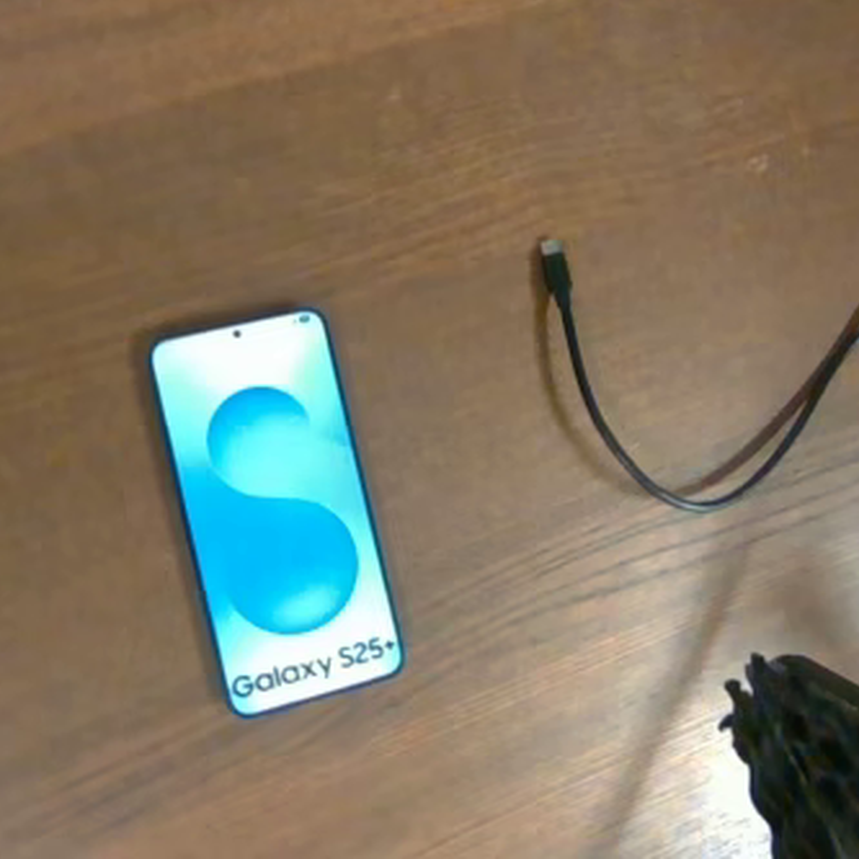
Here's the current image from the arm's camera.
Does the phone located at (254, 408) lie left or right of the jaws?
left
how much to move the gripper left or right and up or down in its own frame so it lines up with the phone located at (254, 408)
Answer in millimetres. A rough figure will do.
left 49 millimeters; down 84 millimeters
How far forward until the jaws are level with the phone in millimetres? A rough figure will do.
237 millimeters
